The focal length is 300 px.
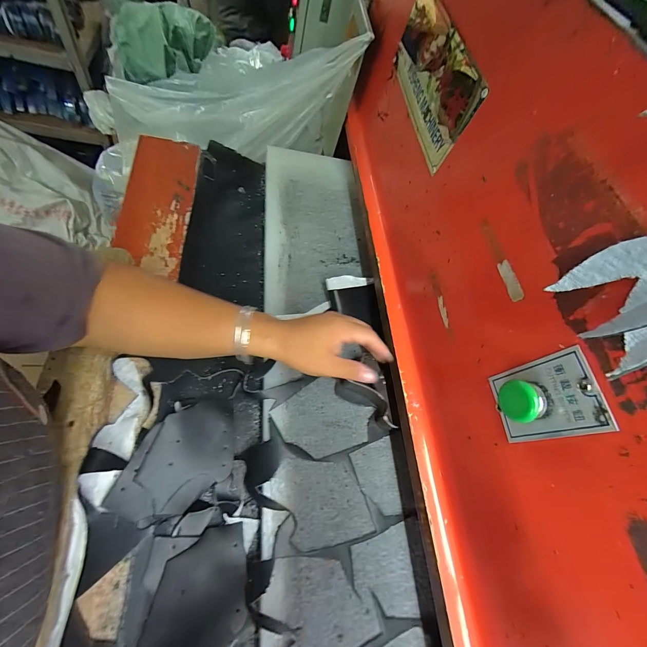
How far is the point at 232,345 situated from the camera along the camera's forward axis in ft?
1.11

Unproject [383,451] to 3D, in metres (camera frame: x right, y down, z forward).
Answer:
(0.086, 0.185, 0.439)

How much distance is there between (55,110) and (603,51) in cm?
163.4

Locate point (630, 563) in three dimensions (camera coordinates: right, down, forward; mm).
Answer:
(193, 151, 192)

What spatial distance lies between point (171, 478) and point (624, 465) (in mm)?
430

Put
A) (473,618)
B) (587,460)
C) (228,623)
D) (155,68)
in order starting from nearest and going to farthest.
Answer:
(587,460)
(473,618)
(228,623)
(155,68)

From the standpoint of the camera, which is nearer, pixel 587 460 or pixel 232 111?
pixel 587 460

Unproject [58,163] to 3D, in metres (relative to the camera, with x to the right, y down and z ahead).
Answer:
(-1.063, -0.643, 1.219)

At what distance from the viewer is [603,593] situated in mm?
206

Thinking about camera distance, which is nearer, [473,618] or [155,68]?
[473,618]

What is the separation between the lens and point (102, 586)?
0.32 meters

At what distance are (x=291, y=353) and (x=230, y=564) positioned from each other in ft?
0.87

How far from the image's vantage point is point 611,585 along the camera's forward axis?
0.20 metres

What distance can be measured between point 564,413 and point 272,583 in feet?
1.14

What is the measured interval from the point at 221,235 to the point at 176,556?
18.71 inches

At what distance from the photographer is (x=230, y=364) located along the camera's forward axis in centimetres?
46.1

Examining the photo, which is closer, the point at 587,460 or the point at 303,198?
the point at 587,460

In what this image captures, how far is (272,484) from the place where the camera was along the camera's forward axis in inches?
15.12

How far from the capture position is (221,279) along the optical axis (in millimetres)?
525

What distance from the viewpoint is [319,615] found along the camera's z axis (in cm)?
34.3

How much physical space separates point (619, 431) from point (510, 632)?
214 mm

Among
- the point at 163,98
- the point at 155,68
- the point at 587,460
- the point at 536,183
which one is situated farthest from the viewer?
the point at 155,68

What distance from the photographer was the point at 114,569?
0.33m
